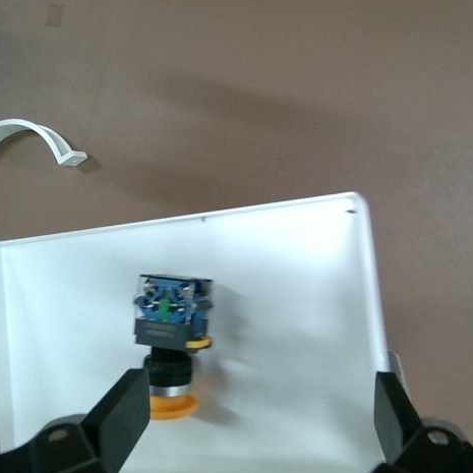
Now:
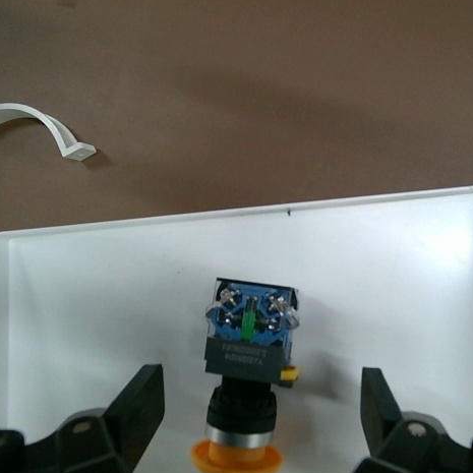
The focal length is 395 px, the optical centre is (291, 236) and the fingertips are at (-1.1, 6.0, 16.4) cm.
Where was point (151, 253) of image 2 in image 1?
[104, 255]
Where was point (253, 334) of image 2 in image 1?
[167, 315]
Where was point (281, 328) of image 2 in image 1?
[187, 310]
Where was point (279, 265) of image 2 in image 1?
[198, 261]
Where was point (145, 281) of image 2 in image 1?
[102, 276]
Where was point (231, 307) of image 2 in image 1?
[152, 296]
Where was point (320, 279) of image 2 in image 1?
[228, 270]
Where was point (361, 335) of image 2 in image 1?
[258, 313]
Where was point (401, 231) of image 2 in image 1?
[288, 230]
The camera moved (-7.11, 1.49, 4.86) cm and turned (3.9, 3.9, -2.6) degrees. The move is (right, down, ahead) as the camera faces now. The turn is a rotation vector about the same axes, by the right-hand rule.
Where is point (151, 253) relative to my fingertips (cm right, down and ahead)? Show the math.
Match in image 1: (104, 255)
Lens distortion: small
Without the rotation = (104, 255) rotated by (-3.9, -3.9, 2.6) degrees = (68, 274)
Shift in x = 68 − 151 = -83 px
Pixels from centre = 68 − 291 = -223 px
Depth = (focal length × move right − pixels from centre × move ahead) / shift = (395 × (-7.11) − (-223) × 4.86) / (-83) = (-2808.45 − (-1083.78)) / (-83) = -1724.67 / (-83) = 20.8 cm
Right of the camera = (x − centre x) × depth / focal length = (151 − 291) × 20.8 / 395 = -7.4 cm
Down from the camera = (y − centre y) × depth / focal length = (253 − 236) × 20.8 / 395 = 0.9 cm
Offset = (right, down, depth) − fingertips = (-7.4, 0.9, 20.8) − (-1.1, 6.0, 16.4) = (-6.3, -5.1, 4.4) cm
Between the fingers? no
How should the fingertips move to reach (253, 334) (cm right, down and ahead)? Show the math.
Match in image 1: (167, 315)
Lens distortion: small
Without the rotation = (167, 315) rotated by (-3.9, -3.9, 2.6) degrees = (130, 339)
Shift in x = 130 − 253 = -123 px
Pixels from centre = 130 − 291 = -161 px
Depth = (focal length × move right − pixels from centre × move ahead) / shift = (395 × (-7.11) − (-161) × 4.86) / (-123) = (-2808.45 − (-782.46)) / (-123) = -2025.99 / (-123) = 16.5 cm
Right of the camera = (x − centre x) × depth / focal length = (253 − 291) × 16.5 / 395 = -1.6 cm
Down from the camera = (y − centre y) × depth / focal length = (334 − 236) × 16.5 / 395 = 4.1 cm
Offset = (right, down, depth) − fingertips = (-1.6, 4.1, 16.5) − (-1.1, 6.0, 16.4) = (-0.5, -1.9, 0.1) cm
Between the fingers? no
